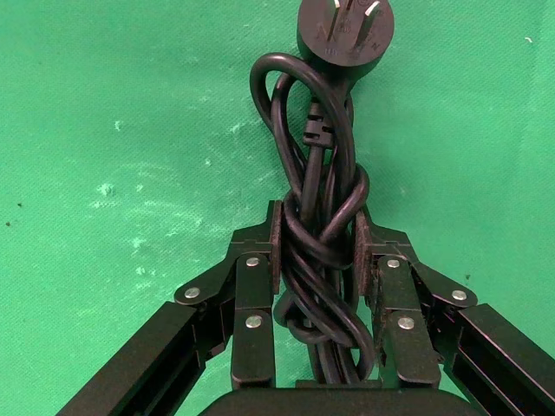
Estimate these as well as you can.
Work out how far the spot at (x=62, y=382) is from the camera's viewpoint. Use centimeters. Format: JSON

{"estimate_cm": 20.1}

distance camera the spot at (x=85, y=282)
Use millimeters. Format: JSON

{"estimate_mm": 191}

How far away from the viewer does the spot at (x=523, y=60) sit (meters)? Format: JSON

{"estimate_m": 0.171}

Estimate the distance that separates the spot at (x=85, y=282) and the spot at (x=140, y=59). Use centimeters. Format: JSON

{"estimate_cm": 11.1}

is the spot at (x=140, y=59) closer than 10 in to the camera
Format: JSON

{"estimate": true}

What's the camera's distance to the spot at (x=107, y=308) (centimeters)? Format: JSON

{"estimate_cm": 19.4}

